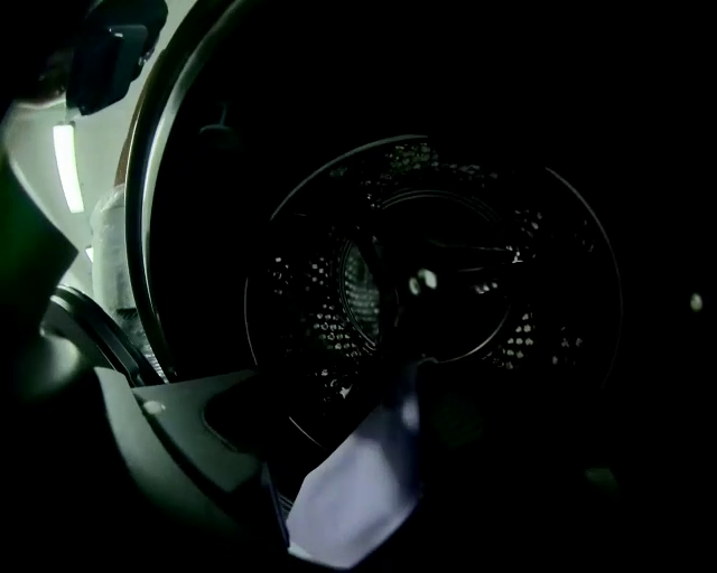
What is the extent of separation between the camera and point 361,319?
49.8cm

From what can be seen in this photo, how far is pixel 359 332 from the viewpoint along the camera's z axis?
0.504 meters

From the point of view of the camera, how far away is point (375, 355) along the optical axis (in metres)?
0.476

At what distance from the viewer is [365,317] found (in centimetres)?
49.3

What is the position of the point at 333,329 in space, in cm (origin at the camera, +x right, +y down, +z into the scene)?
(-6.8, 13.7, 45.9)

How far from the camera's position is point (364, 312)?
0.491 meters

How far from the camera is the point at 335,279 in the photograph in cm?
48.8

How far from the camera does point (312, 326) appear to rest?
16.33 inches

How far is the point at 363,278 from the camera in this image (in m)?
0.474

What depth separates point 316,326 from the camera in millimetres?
426
